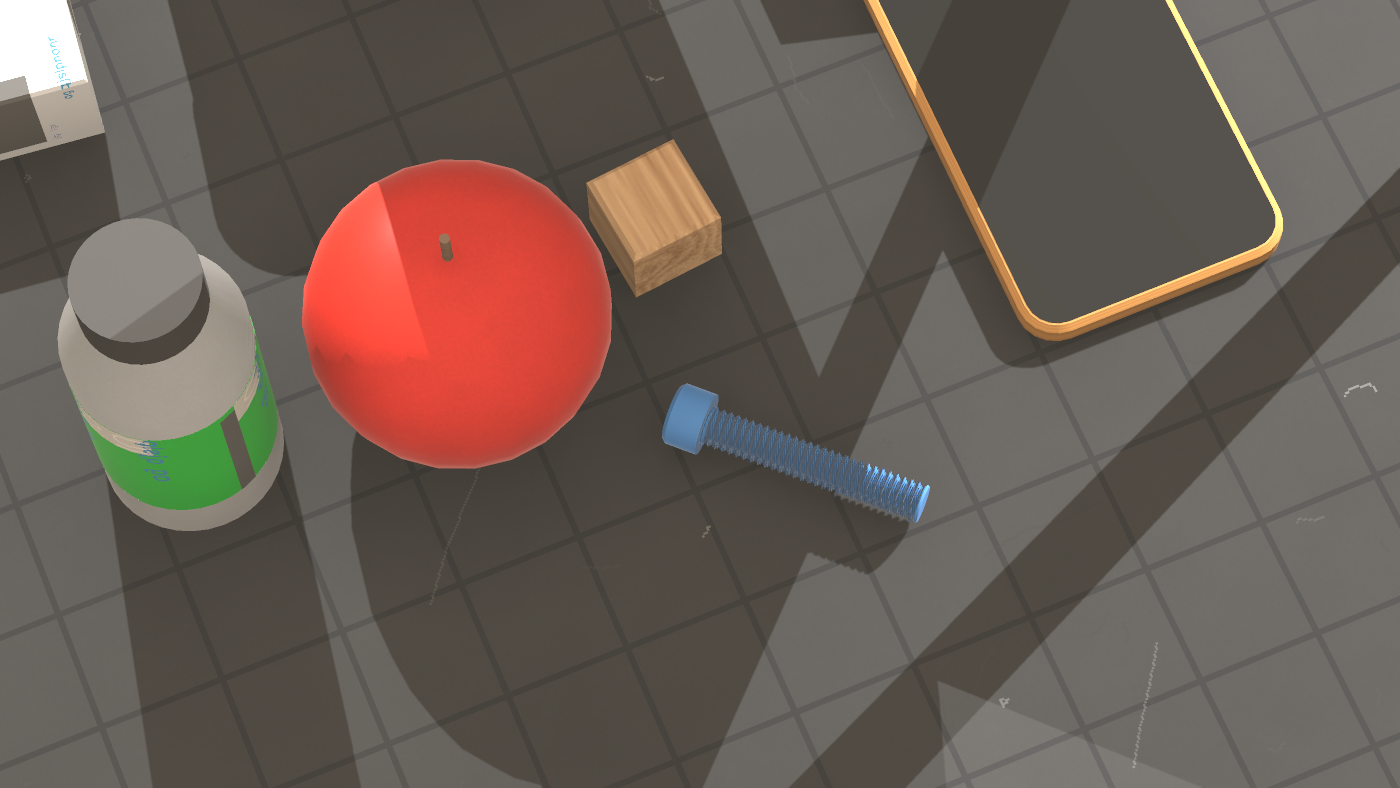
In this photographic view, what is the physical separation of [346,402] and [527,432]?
4.3cm

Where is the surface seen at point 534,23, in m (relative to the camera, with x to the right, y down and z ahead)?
(-0.042, -0.094, 1.052)

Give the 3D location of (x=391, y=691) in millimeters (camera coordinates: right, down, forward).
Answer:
(-74, 71, 986)

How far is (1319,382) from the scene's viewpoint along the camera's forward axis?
1.013m

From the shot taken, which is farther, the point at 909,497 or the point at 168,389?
the point at 909,497

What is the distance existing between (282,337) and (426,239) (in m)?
0.079

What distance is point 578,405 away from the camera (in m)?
0.979

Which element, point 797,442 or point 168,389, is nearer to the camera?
point 168,389

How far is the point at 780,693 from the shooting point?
985mm

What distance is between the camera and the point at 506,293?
95.3 centimetres

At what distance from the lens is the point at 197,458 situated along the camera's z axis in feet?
3.150

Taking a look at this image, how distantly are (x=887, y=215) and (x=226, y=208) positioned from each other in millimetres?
165

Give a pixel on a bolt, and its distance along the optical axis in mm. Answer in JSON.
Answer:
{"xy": [785, 453], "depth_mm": 997}

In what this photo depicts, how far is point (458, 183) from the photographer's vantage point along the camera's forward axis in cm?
96.6

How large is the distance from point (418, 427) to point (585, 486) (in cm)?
5.9

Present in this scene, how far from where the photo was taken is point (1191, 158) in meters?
1.027

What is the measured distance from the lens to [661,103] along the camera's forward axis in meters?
1.043
